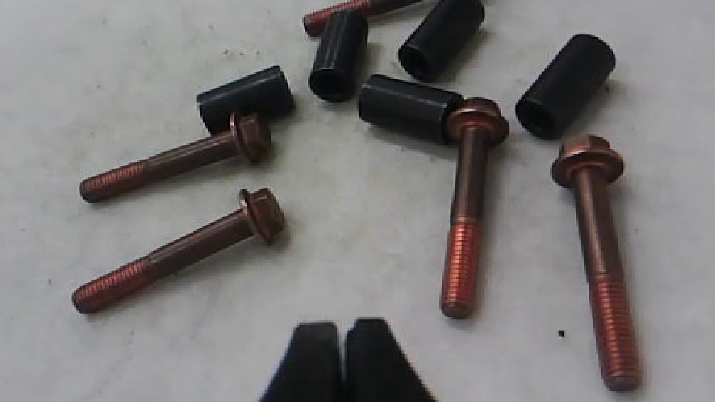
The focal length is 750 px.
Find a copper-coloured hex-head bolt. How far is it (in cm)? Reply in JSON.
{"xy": [586, 167], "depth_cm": 22.1}
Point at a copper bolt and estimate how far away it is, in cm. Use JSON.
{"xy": [476, 125], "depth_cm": 24.4}
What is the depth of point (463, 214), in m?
0.227
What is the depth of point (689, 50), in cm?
25.8
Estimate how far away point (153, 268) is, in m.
0.242
